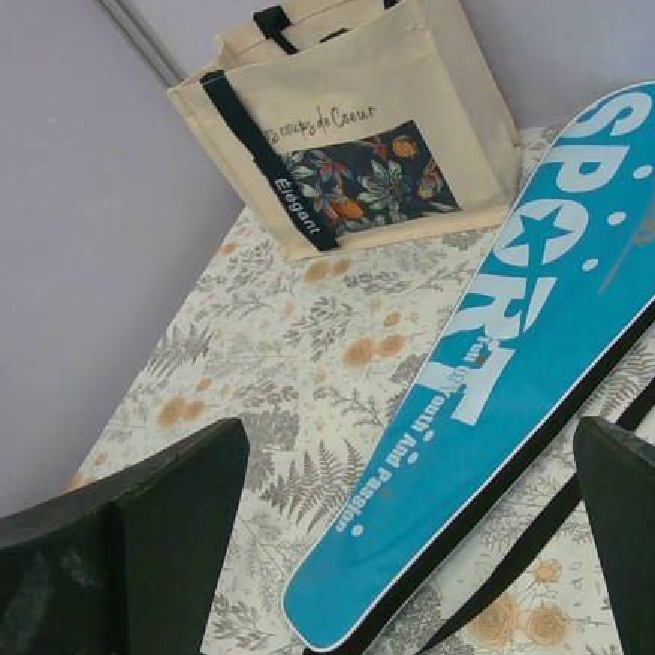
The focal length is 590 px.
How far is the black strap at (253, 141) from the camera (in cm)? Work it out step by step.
Actual size ≈ 24.9 cm
Opposite edges: (207, 73), (326, 249)
Size in the image = √((326 - 207)² + (249 - 73)²) = 212 px
Distance = focal length · actual size / size in the image = 590 · 24.9 / 212 = 69.3 cm
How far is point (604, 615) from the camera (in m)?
0.41
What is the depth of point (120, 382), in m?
0.88
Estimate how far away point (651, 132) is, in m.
0.62
